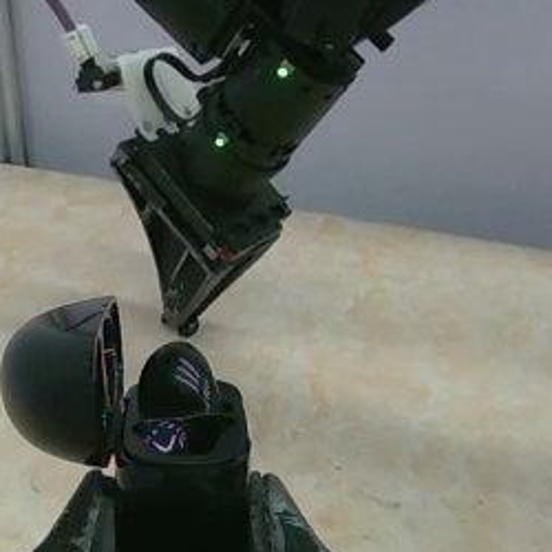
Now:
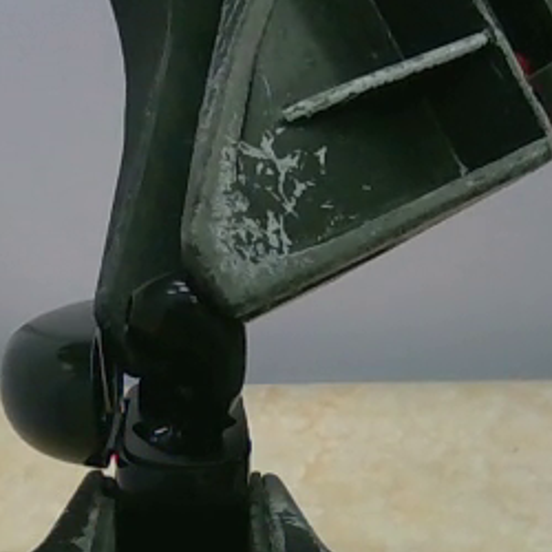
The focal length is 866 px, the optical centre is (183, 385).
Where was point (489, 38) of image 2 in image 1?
moved
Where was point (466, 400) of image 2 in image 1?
[537, 268]
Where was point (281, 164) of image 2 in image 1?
moved
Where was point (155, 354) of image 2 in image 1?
moved
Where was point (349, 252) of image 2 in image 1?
moved
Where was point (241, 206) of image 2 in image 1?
moved
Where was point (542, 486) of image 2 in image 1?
out of view
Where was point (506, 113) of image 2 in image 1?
moved
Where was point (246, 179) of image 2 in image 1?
moved
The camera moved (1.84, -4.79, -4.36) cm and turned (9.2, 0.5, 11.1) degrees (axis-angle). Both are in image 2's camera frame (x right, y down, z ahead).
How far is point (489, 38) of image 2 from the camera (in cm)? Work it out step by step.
Match in image 1: it moved, so can't triangulate
Estimated depth ≈ 14.6 cm
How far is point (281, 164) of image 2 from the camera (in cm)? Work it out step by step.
Match in image 1: it moved, so can't triangulate
Estimated depth ≈ 12.2 cm
